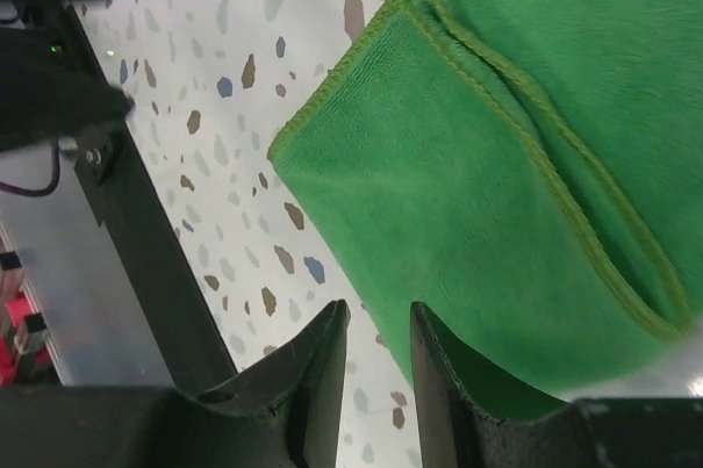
TCP lateral offset to the green towel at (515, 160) (millimeters; positive means right) = +47
TCP to the green towel along tool axis (millimeters) = 43
